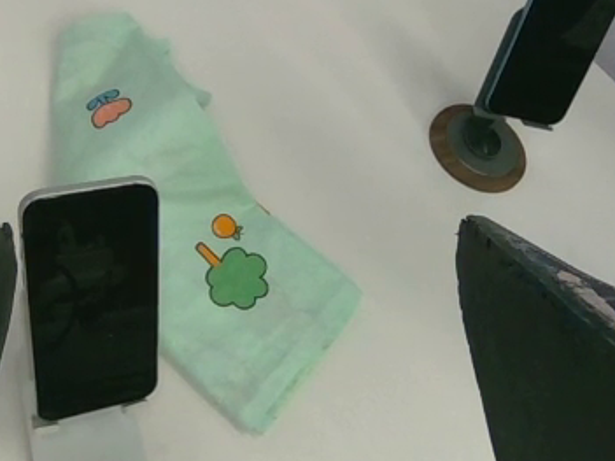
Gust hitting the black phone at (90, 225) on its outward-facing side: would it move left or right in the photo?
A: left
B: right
B

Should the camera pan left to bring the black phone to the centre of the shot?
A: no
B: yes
B

